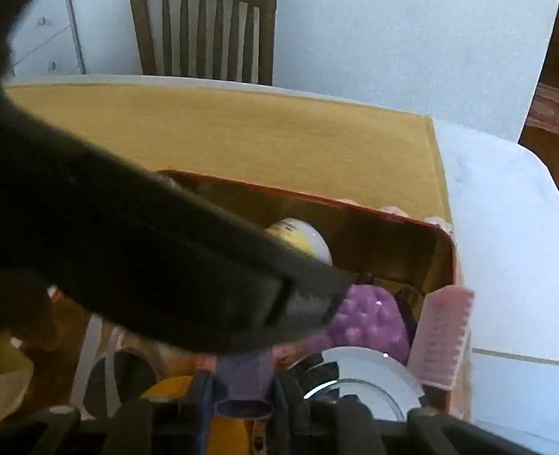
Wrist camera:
The surface at x=332, y=383 has a depth from the camera of 0.169 metres.
The Euclidean distance from the surface at x=150, y=31 to the surface at x=468, y=348 measures 1.145 metres.
The z-distance from the camera to the surface at x=53, y=188 is 0.056 metres.
The camera is separated from the surface at x=468, y=348 by 0.253 metres.
Looking through the camera, the surface at x=507, y=258 is about 0.314 metres away.
The distance between the lens and the surface at x=268, y=94 is 0.467 metres.
